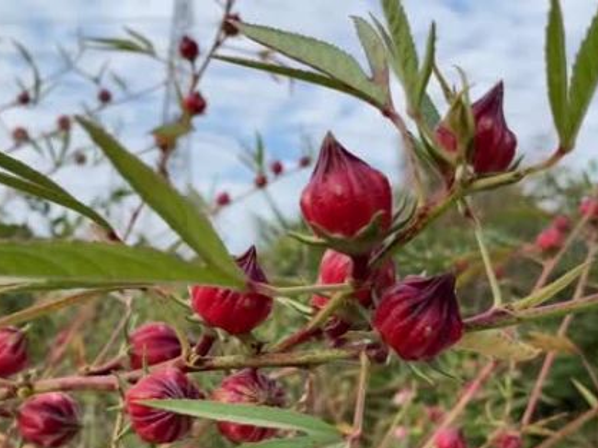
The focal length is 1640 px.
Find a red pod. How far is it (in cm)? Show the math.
Location: (345, 193)
Edge pixels: (319, 151), (381, 232)
Size in the image = √((381 − 319)² + (232 − 151)²) = 102 px
True size ≈ 3.5 cm
Distance = focal length × true size ÷ size in the image = 1640 × 3.5 ÷ 102 = 56.3 cm
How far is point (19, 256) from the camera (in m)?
0.445
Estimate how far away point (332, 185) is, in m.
0.563
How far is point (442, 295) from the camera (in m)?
0.600
